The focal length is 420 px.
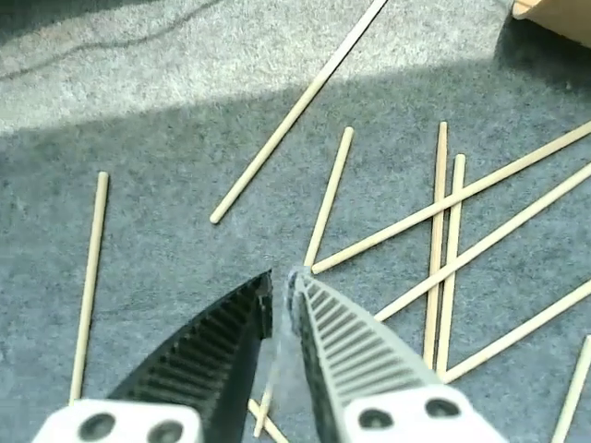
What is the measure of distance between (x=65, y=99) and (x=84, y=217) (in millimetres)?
73

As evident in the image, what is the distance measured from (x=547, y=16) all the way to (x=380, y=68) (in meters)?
0.082

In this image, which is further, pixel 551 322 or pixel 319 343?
pixel 551 322

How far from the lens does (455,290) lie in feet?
0.782

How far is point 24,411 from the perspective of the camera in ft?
0.871

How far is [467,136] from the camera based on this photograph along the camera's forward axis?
0.767 ft

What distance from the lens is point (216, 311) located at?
113mm

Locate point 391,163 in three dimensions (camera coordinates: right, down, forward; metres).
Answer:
(0.055, -0.033, 0.238)

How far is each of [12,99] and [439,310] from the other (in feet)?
0.945

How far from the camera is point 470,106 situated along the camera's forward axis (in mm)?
233

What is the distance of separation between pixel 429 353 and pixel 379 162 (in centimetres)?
11.3

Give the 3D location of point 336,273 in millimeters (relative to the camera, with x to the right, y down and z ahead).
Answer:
(24, 31, 243)

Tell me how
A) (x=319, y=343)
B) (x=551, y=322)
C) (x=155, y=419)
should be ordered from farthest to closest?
(x=551, y=322) > (x=319, y=343) > (x=155, y=419)

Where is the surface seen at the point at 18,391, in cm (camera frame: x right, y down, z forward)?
(-17.7, 10.9, 26.5)

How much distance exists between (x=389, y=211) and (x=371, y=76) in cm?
7.8

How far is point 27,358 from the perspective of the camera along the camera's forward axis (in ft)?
0.866

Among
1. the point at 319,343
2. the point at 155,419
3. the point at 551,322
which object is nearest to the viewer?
the point at 155,419

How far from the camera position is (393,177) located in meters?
0.238

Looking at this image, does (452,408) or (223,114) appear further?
(223,114)

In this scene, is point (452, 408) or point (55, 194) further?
point (55, 194)

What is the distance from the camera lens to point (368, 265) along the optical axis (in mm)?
242

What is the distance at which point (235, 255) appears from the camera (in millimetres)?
247

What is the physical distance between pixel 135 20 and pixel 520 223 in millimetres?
251
